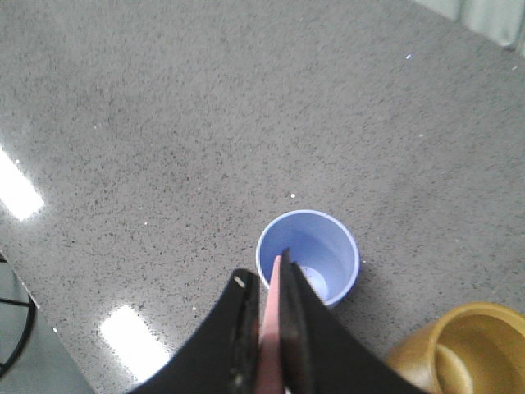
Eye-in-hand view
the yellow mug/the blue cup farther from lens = The blue cup.
